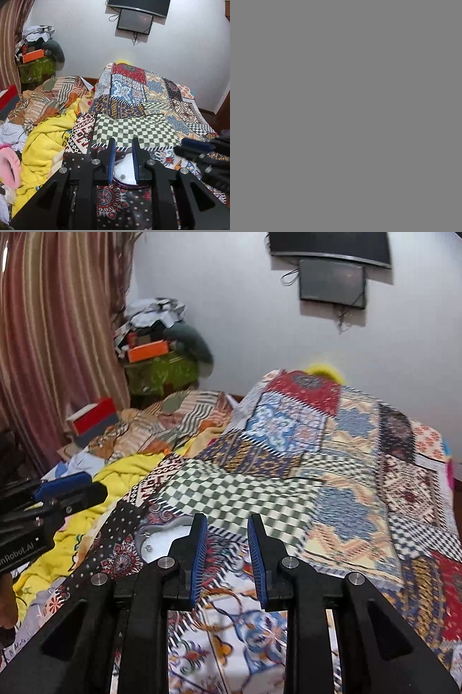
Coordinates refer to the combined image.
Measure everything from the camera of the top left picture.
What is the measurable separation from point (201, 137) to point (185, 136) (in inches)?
4.80

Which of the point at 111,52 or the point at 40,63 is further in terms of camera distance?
the point at 111,52

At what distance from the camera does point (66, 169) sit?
6.9 centimetres

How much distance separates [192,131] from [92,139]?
445mm

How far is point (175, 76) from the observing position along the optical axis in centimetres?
135.7

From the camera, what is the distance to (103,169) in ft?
0.24

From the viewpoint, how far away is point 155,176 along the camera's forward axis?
5.9 centimetres

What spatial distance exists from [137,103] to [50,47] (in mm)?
1286

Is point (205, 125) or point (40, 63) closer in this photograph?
point (205, 125)

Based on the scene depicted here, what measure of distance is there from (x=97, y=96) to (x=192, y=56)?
1511mm

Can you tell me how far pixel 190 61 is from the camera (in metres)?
1.16

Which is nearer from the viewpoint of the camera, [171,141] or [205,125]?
[171,141]

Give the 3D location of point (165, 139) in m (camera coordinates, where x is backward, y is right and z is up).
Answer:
(-0.283, 0.145, -0.073)

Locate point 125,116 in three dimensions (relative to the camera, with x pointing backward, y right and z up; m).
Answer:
(-0.453, 0.045, -0.007)

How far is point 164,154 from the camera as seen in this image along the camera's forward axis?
0.26 metres

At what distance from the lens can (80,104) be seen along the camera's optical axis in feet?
1.68

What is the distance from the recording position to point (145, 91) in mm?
632
